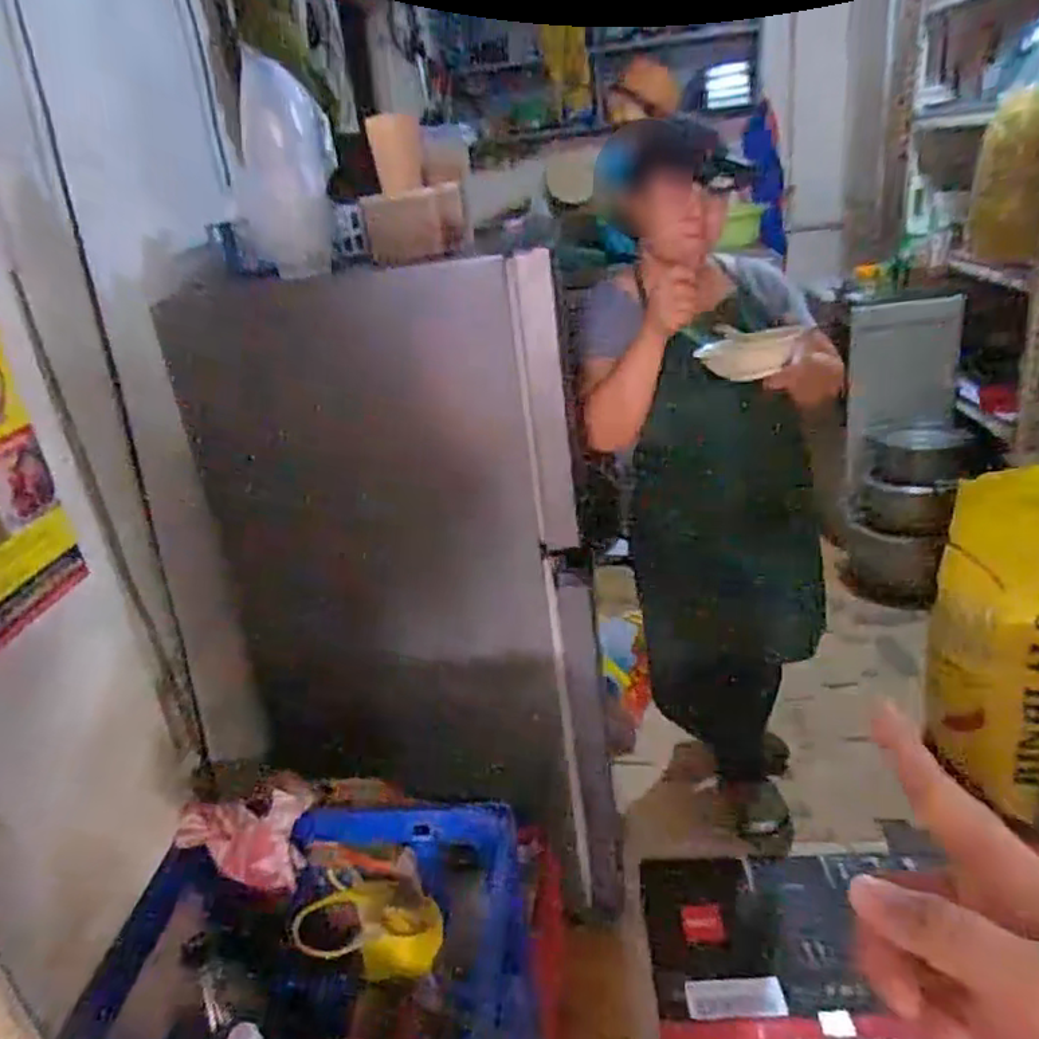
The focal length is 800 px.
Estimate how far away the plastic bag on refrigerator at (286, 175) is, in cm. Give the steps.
Edge pixels: (287, 70), (283, 279)
Physical size: about 29.4 cm
Size in pixels = sqrt((287 - 283)^2 + (279 - 70)^2) = 209 px
Depth = focal length * physical size / size in pixels = 800 * 29.4 / 209 = 112.5 cm
